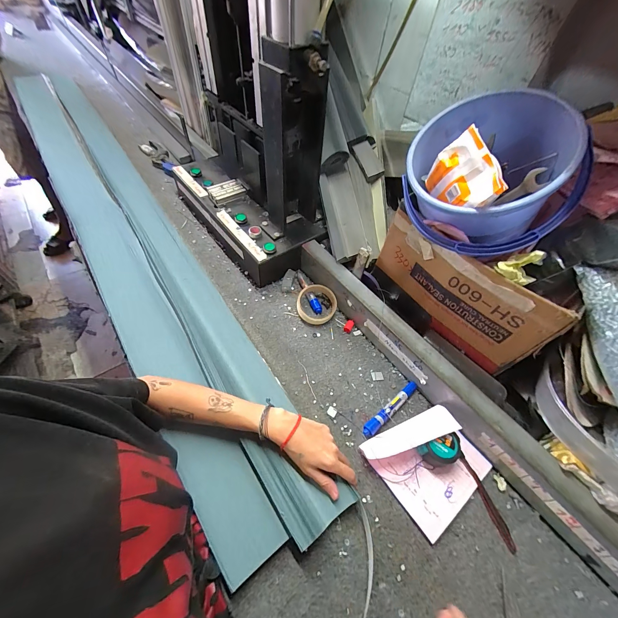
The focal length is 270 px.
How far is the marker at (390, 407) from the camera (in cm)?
48.9
